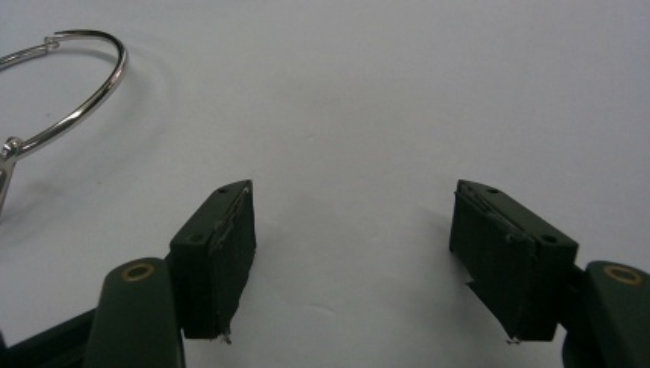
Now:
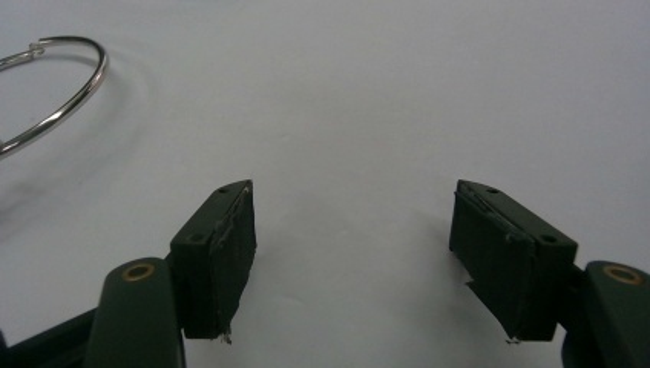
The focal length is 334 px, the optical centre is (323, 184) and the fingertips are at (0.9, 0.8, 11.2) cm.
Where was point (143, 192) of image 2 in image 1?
[162, 193]
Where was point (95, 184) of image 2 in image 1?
[114, 185]
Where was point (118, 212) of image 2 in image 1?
[136, 213]
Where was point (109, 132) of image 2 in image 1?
[128, 131]
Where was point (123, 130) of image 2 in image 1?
[142, 129]
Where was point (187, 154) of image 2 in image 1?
[206, 154]
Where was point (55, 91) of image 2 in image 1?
[72, 87]
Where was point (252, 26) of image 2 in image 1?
[269, 23]
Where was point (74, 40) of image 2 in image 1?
[91, 34]
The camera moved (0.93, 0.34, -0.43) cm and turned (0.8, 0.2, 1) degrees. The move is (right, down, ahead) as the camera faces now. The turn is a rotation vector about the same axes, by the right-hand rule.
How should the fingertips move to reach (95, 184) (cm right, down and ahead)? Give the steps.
Same point in image 1: (114, 185)
Lens distortion: small
With the camera's turn undone = (114, 185) rotated by (-0.8, -0.2, -1) degrees = (112, 193)
Shift in x = 112 - 95 = 17 px
Pixels from centre = 112 - 323 = -211 px
Depth = (focal length × move right - pixels from centre × move ahead) / shift = (334 × 0.93 - (-211) × (-0.43)) / 17 = (310.62 - 90.73) / 17 = 219.89 / 17 = 12.9 cm
Right of the camera = (x - centre x) × depth / focal length = (95 - 323) × 12.9 / 334 = -8.8 cm
Down from the camera = (y - centre y) × depth / focal length = (184 - 184) × 12.9 / 334 = 0.0 cm
From the fingertips = (right, down, depth) - fingertips = (-8.8, 0.0, 12.9) - (0.9, 0.8, 11.2) = (-9.7, -0.8, 1.7) cm
Would the fingertips close on that exact spot? no
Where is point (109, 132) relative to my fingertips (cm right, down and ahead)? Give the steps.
Same point in image 1: (128, 131)
Lens distortion: small
With the camera's turn undone = (128, 131) rotated by (-0.8, -0.2, -1) degrees = (126, 139)
Shift in x = 126 - 109 = 17 px
Pixels from centre = 126 - 323 = -197 px
Depth = (focal length × move right - pixels from centre × move ahead) / shift = (334 × 0.93 - (-197) × (-0.43)) / 17 = (310.62 - 84.71) / 17 = 225.91 / 17 = 13.3 cm
Right of the camera = (x - centre x) × depth / focal length = (109 - 323) × 13.3 / 334 = -8.5 cm
Down from the camera = (y - centre y) × depth / focal length = (132 - 184) × 13.3 / 334 = -2.1 cm
From the fingertips = (right, down, depth) - fingertips = (-8.5, -2.1, 13.3) - (0.9, 0.8, 11.2) = (-9.4, -2.9, 2.1) cm
Would the fingertips close on that exact spot? no
